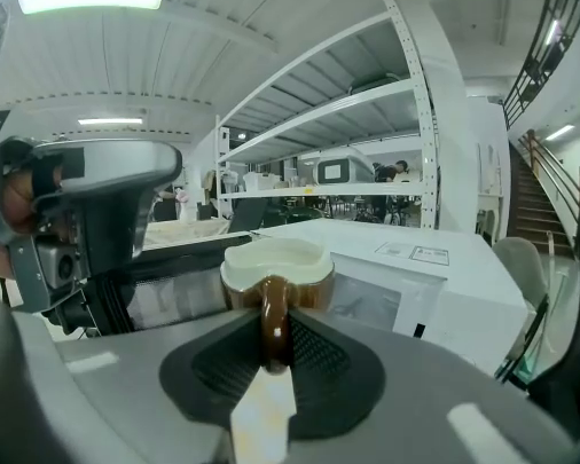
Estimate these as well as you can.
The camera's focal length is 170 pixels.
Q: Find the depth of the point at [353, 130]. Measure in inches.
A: Around 41.3 inches.
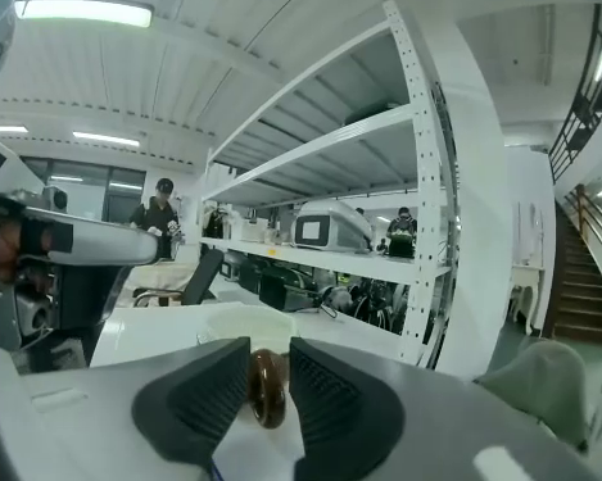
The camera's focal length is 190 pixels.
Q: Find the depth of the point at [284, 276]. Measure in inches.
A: Around 44.6 inches.
